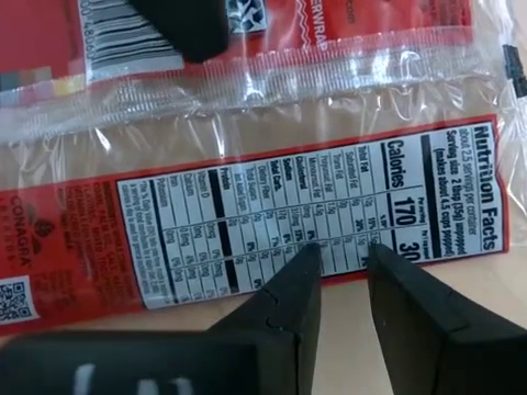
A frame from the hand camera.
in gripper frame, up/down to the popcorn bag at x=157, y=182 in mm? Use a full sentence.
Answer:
In the eye-in-hand camera, the up/down gap between the gripper's aim and the popcorn bag at x=157, y=182 is 24 mm up.
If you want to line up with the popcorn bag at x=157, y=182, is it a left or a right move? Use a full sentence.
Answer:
In this image, the popcorn bag at x=157, y=182 sits on the gripper's left.
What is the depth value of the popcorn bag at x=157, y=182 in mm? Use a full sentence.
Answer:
The range from the camera to the popcorn bag at x=157, y=182 is 103 mm.
